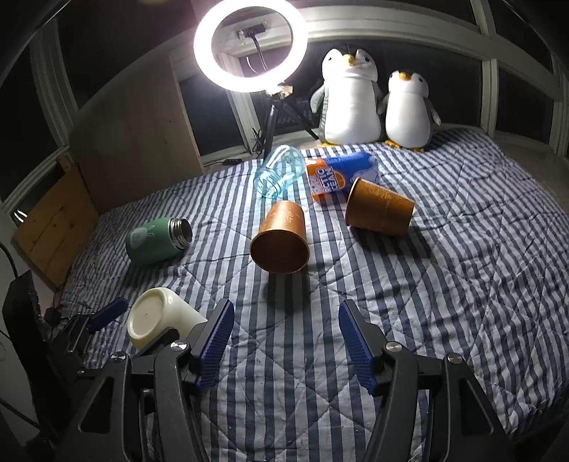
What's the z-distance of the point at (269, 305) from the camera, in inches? 10.4 inches
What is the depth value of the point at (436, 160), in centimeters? 38.2 centimeters
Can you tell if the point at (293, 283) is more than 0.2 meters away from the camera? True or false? True
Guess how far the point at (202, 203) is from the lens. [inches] 18.6 inches
